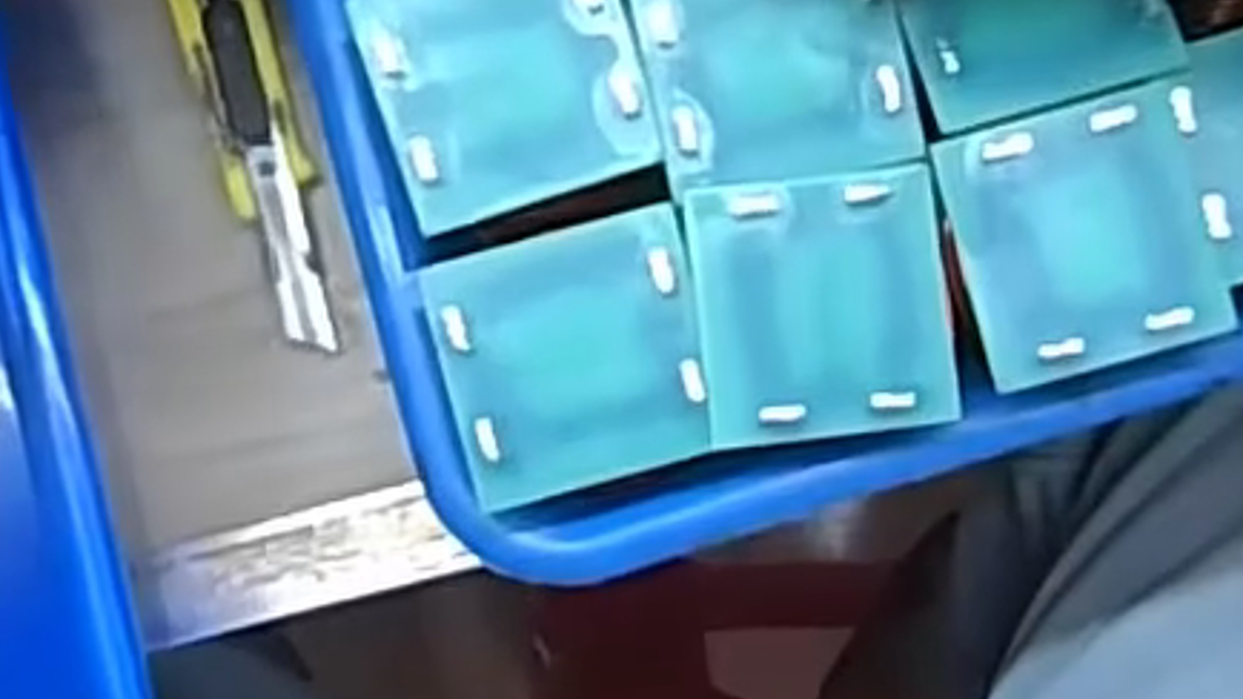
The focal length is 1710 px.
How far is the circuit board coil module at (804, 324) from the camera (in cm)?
30.3
